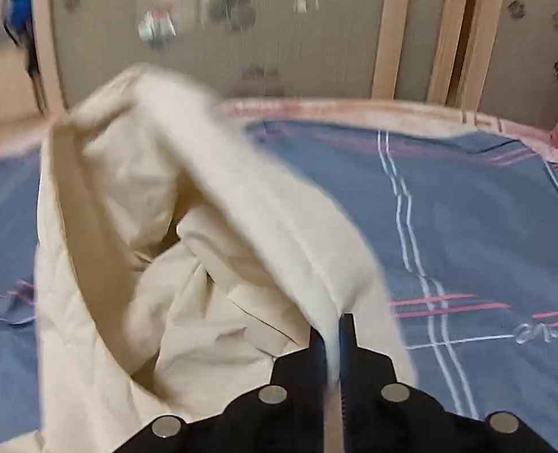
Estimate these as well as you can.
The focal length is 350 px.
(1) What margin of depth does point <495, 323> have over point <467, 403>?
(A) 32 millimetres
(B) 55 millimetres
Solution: (B)
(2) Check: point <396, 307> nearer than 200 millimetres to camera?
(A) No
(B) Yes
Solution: (A)
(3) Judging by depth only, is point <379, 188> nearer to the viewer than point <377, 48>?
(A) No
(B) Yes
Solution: (B)
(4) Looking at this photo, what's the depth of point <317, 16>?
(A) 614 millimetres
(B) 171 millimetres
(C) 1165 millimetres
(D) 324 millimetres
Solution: (A)
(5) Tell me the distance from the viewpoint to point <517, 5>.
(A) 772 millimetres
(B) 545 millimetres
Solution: (B)
